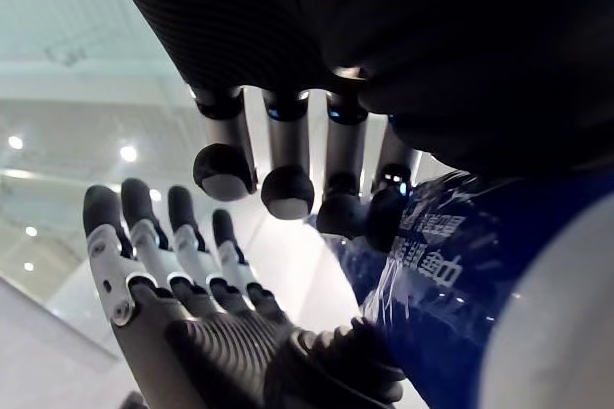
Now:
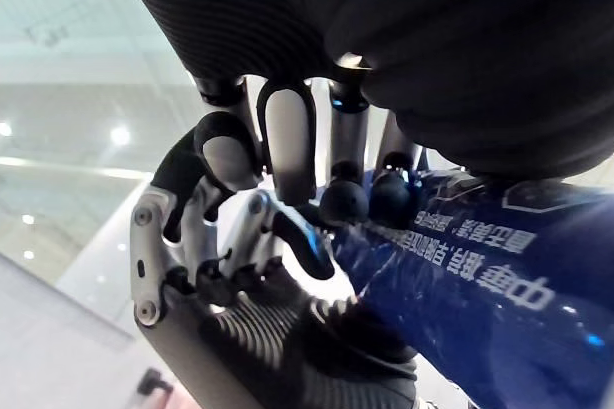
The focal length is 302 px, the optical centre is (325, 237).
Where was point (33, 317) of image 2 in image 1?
[15, 333]
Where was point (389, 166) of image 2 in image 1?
moved
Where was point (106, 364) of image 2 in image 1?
[87, 385]
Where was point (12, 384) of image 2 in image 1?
out of view
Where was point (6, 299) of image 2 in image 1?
out of view
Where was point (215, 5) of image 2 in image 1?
on the gripper
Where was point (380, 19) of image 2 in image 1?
on the gripper
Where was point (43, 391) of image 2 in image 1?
out of view
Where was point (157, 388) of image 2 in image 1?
out of view
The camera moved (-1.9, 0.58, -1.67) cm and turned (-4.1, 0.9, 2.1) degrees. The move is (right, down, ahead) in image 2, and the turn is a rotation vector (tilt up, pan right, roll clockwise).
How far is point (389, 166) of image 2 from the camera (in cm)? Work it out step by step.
In image 1: it moved, so can't triangulate
Depth ≈ 12.4 cm
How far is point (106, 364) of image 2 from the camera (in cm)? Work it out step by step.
In image 1: (87, 385)
Lens distortion: small
Corrected for the turn = (87, 385) rotated by (4.1, -0.9, -2.1) degrees = (92, 369)
Shift in x = 92 - 106 = -14 px
Pixels from centre = 92 - 325 = -233 px
Depth = (focal length × move right - pixels from centre × move ahead) / shift = (302 × (-1.9) - (-233) × (-1.67)) / (-14) = (-573.8 - 389.11) / (-14) = -962.91 / (-14) = 68.8 cm
